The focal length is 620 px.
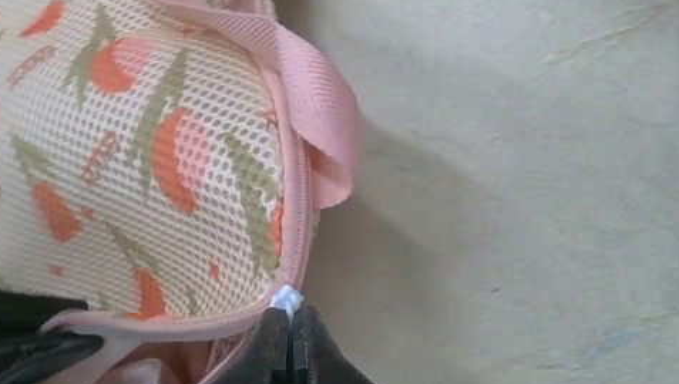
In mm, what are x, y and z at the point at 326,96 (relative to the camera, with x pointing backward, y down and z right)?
(-172, -26, -4)

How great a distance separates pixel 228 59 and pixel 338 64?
61mm

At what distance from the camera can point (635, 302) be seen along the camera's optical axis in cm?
18.7

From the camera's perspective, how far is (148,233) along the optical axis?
186 millimetres

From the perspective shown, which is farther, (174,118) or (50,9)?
(50,9)

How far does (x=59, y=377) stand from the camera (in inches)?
7.72

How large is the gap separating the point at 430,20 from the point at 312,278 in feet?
0.33

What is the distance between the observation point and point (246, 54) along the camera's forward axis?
187 mm

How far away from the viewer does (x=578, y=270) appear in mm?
194

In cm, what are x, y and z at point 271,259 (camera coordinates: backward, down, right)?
(-16.3, 1.8, -1.9)

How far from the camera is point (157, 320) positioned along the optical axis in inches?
7.20

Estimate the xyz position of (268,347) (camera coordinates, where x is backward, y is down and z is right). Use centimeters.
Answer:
(-10.9, 2.8, -1.3)

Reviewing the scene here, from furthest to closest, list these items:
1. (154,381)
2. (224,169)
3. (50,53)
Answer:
(50,53) > (154,381) > (224,169)

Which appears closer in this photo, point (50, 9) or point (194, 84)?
point (194, 84)

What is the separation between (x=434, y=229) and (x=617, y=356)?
6.8 centimetres

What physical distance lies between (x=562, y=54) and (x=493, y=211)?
0.06 m

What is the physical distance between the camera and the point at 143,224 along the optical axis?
0.19 meters

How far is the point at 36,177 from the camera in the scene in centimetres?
20.4

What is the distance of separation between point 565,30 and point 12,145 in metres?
0.19

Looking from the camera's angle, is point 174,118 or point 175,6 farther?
point 175,6

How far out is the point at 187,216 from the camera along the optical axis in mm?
176

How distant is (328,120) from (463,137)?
0.06 metres

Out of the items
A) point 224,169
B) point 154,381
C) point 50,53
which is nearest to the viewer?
point 224,169
